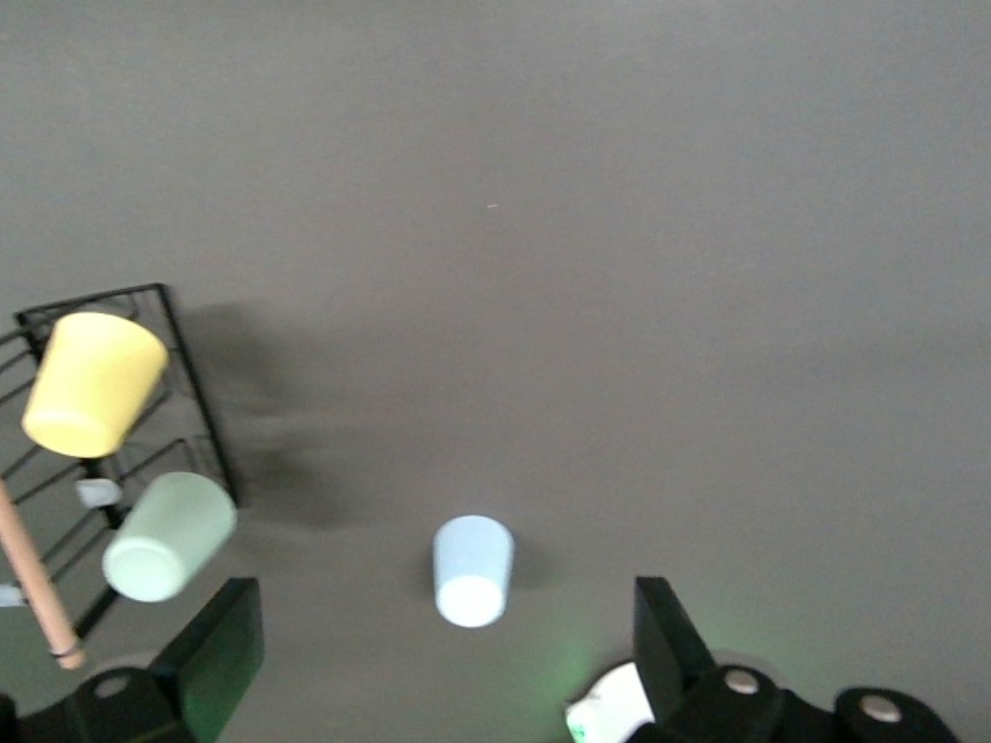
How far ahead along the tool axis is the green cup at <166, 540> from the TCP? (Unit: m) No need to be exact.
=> approx. 0.30 meters
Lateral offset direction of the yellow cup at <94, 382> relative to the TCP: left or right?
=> left
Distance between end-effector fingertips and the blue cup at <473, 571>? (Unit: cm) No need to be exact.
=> approx. 41 centimeters
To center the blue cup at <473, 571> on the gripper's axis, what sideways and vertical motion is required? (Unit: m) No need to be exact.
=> 0.01 meters right; 0.16 meters down
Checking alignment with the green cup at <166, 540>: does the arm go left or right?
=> left
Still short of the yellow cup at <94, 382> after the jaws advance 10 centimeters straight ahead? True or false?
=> true
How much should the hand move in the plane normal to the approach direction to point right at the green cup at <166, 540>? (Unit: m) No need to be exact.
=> 0.22 meters left; 0.10 meters down
